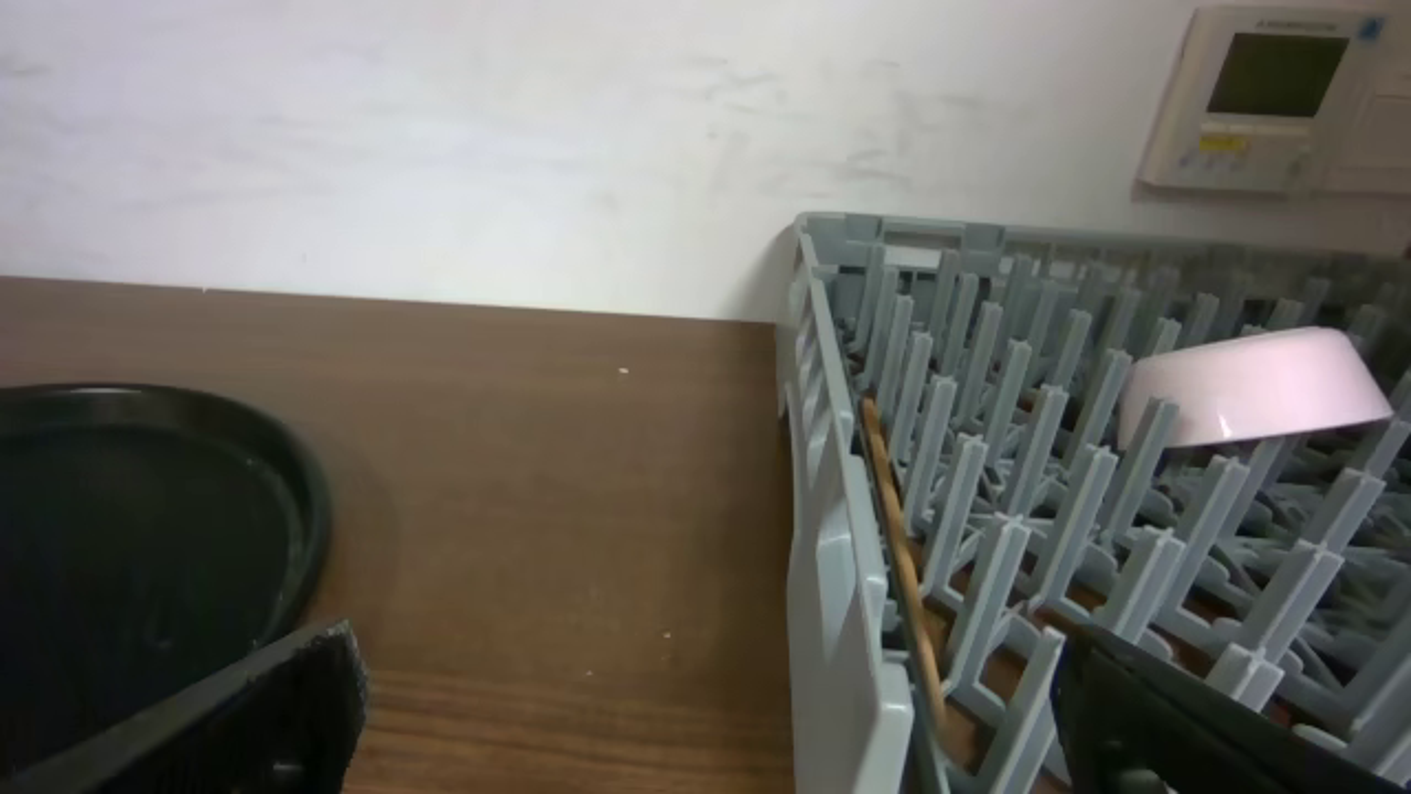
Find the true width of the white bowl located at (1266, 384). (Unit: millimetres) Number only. 48
